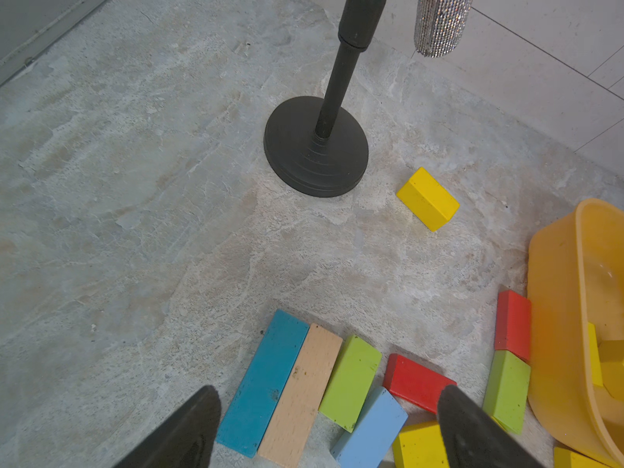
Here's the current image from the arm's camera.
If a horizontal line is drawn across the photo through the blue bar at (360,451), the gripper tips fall above it.
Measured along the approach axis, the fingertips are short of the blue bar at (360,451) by 0.041 m.
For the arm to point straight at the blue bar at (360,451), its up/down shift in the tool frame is 0.118 m down.
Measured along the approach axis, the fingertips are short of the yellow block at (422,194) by 0.194 m.
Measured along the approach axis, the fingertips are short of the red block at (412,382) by 0.079 m.
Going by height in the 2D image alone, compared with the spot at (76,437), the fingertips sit higher.
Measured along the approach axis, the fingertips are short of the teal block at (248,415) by 0.045 m.
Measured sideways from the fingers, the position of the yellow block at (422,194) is 0.093 m to the right.
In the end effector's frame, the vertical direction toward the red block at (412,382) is down.
